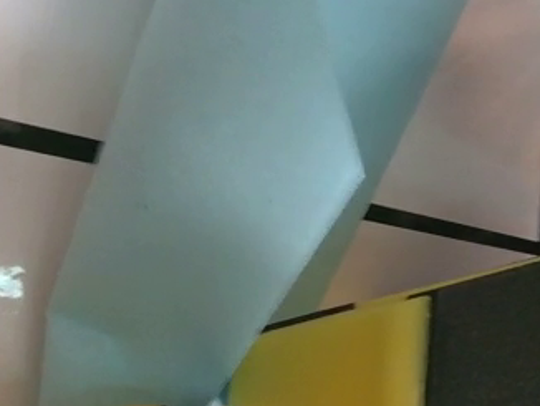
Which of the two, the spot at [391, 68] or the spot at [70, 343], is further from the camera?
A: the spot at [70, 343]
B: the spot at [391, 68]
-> B
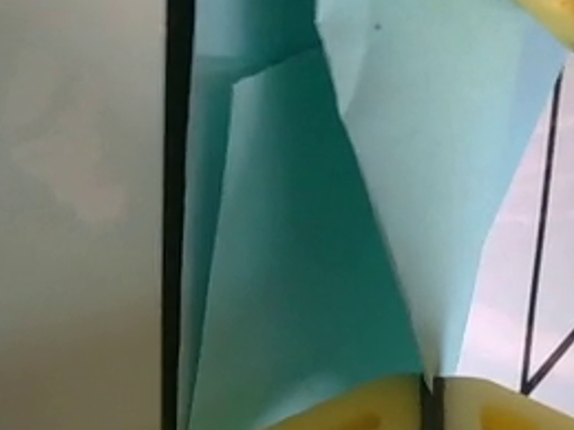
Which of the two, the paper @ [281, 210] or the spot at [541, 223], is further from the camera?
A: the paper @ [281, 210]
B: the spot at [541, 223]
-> B
